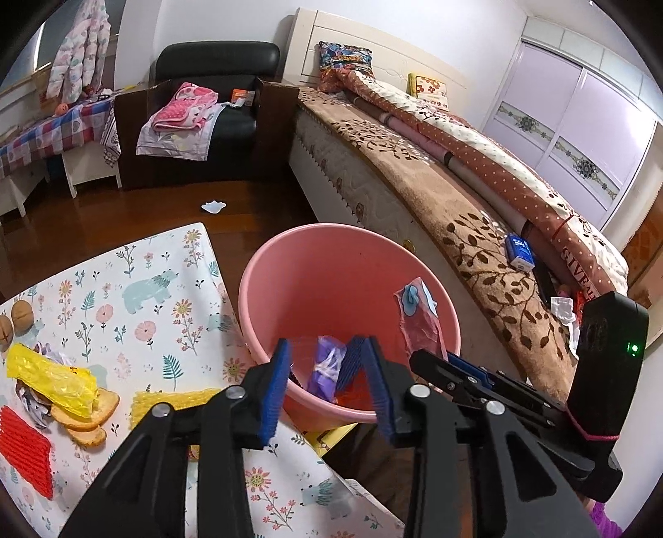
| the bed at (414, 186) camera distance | 53.4 cm. |
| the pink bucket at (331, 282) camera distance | 34.7 cm. |
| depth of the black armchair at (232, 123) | 97.9 cm. |
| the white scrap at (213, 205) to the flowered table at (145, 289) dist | 98.3 cm. |
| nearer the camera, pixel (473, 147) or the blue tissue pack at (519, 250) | The blue tissue pack at (519, 250). |
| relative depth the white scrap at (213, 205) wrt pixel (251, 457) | 90.9 cm. |
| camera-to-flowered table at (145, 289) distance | 21.5 cm. |
